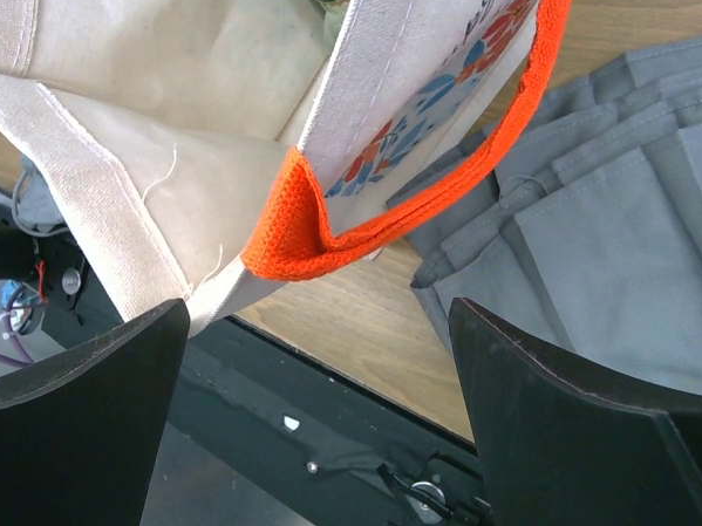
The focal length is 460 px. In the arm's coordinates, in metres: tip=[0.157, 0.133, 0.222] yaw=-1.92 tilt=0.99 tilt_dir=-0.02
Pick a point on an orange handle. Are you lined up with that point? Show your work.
Orange handle: at (293, 246)
Where the gripper would land if lowered vertically: (435, 288)
Gap right in the image ≈ 0.005 m (measured in the arm's xy plane; from this camera angle, the point appears left of the landing spot)
Gap up in the image ≈ 0.020 m
Image right, in the arm's axes = (cos(yaw), sin(yaw)) = (cos(-1.92), sin(-1.92)) = (-0.342, -0.940)
Image up, in the arm's axes = (-sin(yaw), cos(yaw)) = (0.940, -0.342)
Move = gap right · image right + gap up · image up = 0.005 · (-0.342, -0.940) + 0.020 · (0.940, -0.342) = (0.017, -0.012) m
Goal = tip + move = (0.157, 0.133) + (0.017, -0.012) = (0.174, 0.121) m
Distance to move = √(0.017² + (-0.012)²) = 0.021 m
Lined up (within 0.02 m)? 0.021 ≥ 0.02, so no
